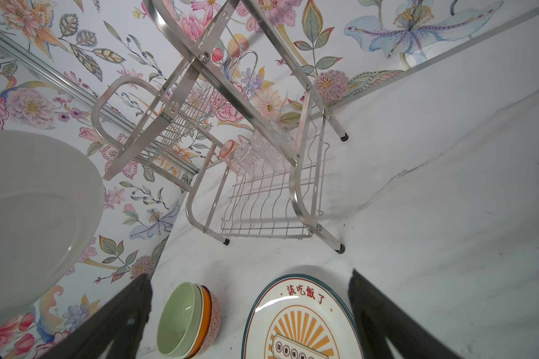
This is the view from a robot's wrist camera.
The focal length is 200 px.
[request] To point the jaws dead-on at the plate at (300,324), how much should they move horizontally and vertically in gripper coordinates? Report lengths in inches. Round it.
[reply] 3 in to the right, 10 in down.
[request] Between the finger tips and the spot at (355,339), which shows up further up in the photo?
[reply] The finger tips.
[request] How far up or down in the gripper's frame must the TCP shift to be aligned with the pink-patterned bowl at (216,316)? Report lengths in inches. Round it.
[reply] 13 in down.
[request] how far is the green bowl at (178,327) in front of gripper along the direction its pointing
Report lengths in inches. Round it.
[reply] 7 in.
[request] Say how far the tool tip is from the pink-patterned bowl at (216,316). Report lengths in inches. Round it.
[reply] 15 in.
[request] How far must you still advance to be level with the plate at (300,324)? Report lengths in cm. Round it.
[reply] 11 cm.
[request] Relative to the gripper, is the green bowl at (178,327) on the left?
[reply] Yes.
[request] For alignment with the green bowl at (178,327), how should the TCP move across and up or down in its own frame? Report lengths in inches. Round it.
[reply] 6 in to the left, 15 in down.
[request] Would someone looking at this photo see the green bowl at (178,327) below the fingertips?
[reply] Yes.
